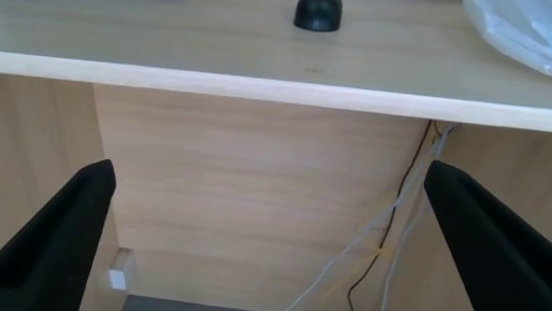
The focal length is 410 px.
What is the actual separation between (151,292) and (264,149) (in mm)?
628

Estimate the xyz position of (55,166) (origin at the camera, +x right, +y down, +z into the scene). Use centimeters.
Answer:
(-40.8, 1.9, 71.6)

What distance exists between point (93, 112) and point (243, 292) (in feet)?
2.098

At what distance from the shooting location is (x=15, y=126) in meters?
0.599

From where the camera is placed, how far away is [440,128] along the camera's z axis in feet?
2.647

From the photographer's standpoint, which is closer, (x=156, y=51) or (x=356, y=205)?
(x=156, y=51)

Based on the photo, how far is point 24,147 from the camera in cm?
62.3

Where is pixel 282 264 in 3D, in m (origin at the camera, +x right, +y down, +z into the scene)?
(0.014, 0.288, 1.061)

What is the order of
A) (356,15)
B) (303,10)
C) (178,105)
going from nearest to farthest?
(303,10)
(356,15)
(178,105)

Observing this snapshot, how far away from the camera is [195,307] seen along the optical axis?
1.130 metres

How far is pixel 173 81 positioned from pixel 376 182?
0.654 meters

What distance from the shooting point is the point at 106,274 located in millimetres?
992

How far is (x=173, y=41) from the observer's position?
383 millimetres

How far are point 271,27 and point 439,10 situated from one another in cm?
25.3

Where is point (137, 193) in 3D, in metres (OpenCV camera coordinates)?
(-0.342, 0.093, 0.967)

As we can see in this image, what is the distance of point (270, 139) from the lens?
864mm

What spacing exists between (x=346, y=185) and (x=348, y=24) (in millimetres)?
489

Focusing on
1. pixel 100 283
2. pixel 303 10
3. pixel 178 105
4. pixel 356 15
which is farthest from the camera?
pixel 100 283

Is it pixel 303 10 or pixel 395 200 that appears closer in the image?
pixel 303 10

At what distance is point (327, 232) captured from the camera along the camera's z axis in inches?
38.96

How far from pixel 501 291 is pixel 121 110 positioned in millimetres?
852

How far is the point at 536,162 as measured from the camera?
55.4 cm
